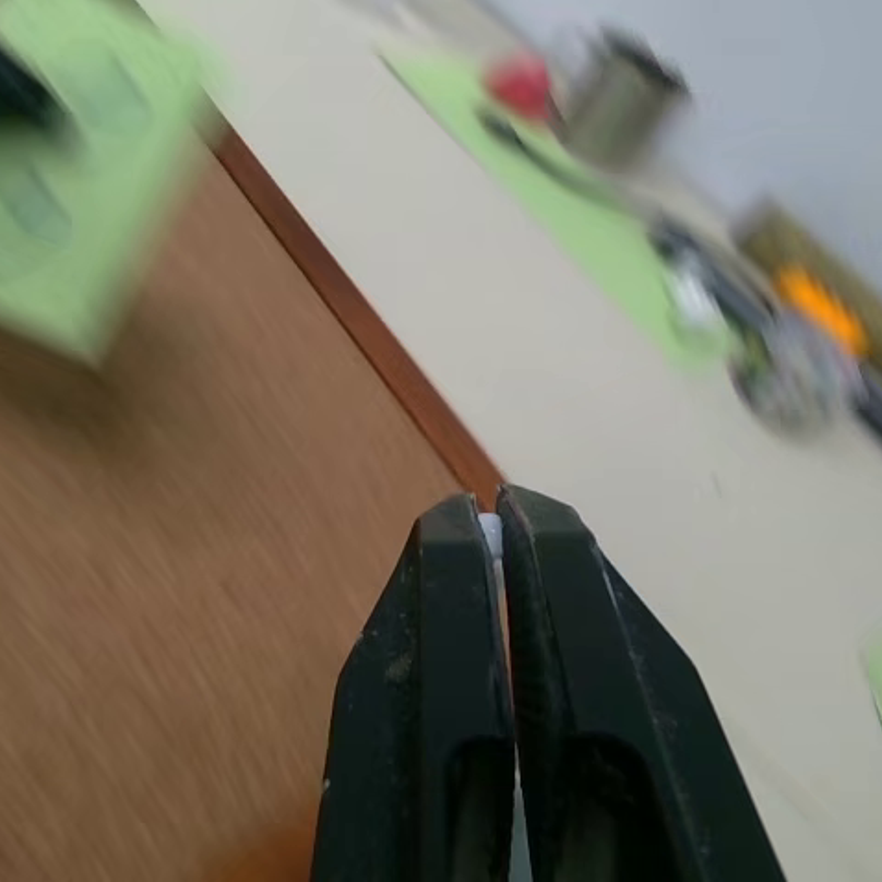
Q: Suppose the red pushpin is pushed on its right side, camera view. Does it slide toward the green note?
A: yes
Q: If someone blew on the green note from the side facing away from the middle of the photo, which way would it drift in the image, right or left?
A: right
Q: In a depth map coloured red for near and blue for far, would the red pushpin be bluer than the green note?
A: yes
